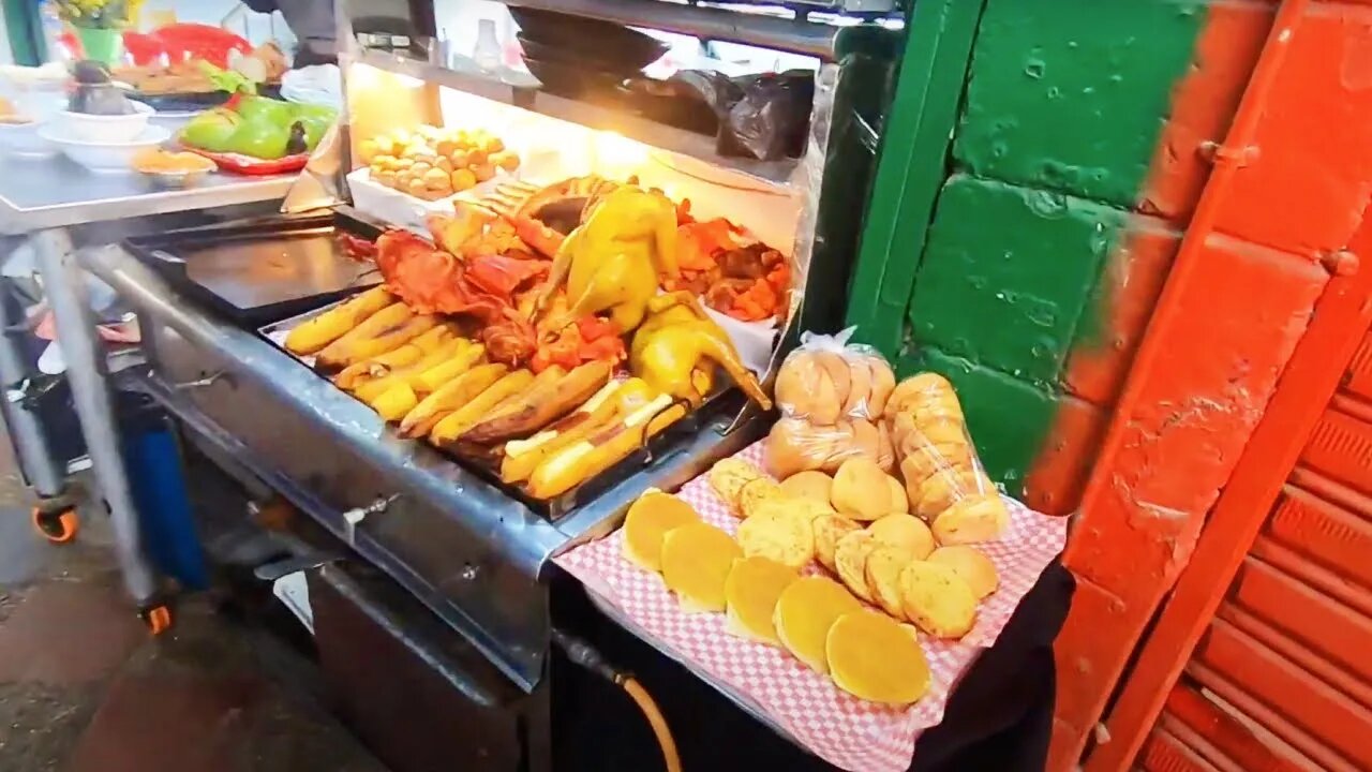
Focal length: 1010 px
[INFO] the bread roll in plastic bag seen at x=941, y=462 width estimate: 0.09 m
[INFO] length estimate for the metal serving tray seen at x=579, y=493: 0.60 m
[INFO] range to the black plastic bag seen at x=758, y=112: 1.31 m
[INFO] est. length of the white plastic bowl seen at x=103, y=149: 0.24 m
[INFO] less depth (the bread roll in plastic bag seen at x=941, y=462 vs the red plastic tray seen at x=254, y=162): The bread roll in plastic bag
